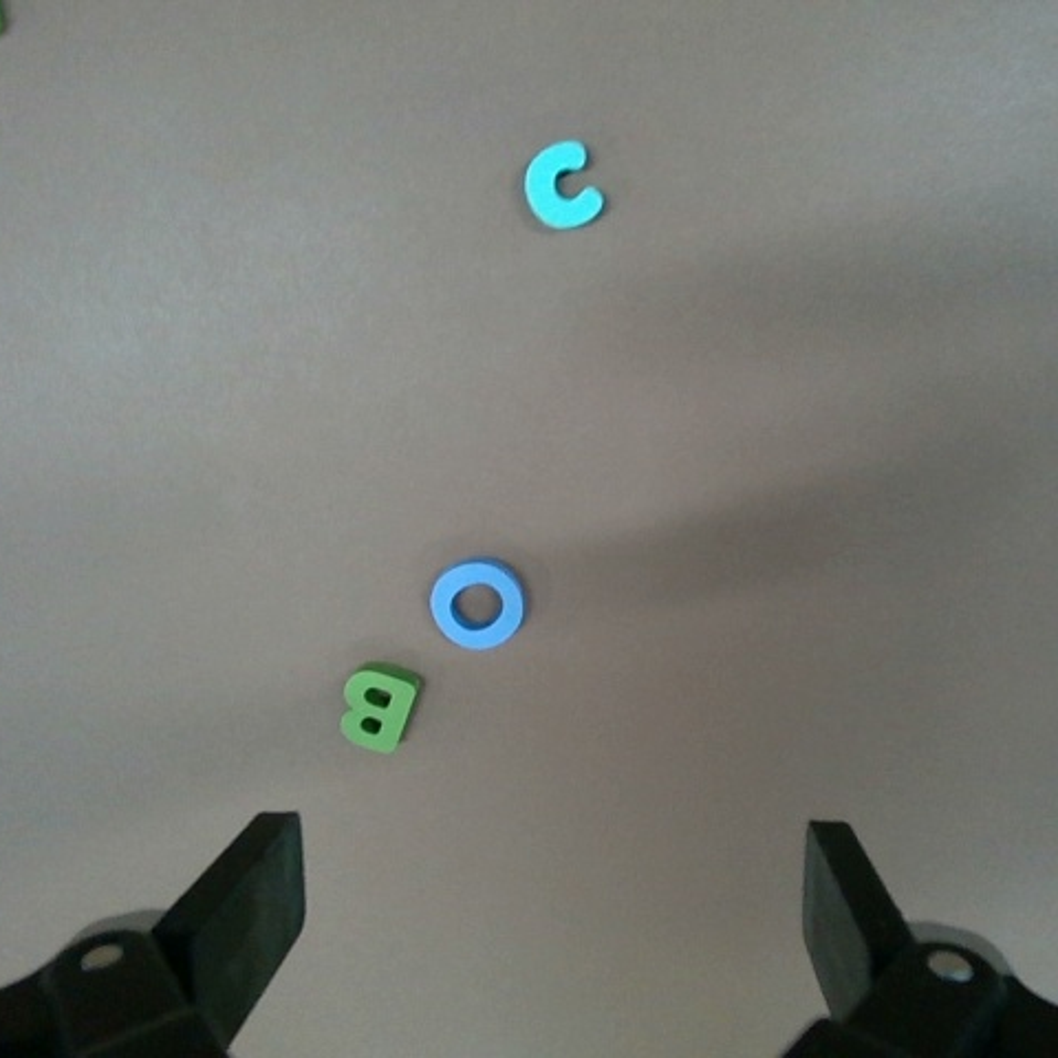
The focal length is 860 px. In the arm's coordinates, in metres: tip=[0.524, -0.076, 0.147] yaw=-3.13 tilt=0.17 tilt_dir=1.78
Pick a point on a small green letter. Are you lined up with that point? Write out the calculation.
Small green letter: at (384, 693)
Where the gripper would land: (565, 603)
Offset right in the picture ~ -0.069 m
Offset up in the picture ~ -0.034 m
Picture right, in the arm's axes = (cos(yaw), sin(yaw)) = (cos(-3.13), sin(-3.13)) = (-1.000, -0.012)
Picture up, in the arm's axes = (-sin(yaw), cos(yaw)) = (0.012, -1.000)
Move = offset right * picture right + offset up * picture up = -0.069 * (-1.000, -0.012) + (-0.034) * (0.012, -1.000) = (0.069, 0.035) m
Target = tip + move = (0.524, -0.076) + (0.069, 0.035) = (0.593, -0.041) m
Length of the move = sqrt(0.069**2 + 0.035**2) = 0.077 m
Lined up (within 0.02 m)? 0.077 >= 0.02, so no
